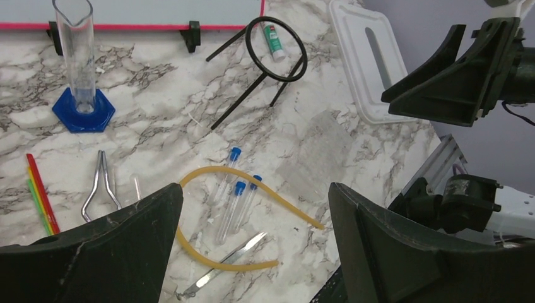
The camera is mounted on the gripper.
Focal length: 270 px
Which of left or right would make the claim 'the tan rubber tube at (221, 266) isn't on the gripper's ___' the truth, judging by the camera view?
right
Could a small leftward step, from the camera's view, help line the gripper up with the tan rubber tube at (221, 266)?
yes
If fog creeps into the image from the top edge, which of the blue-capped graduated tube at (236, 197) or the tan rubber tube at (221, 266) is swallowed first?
the blue-capped graduated tube
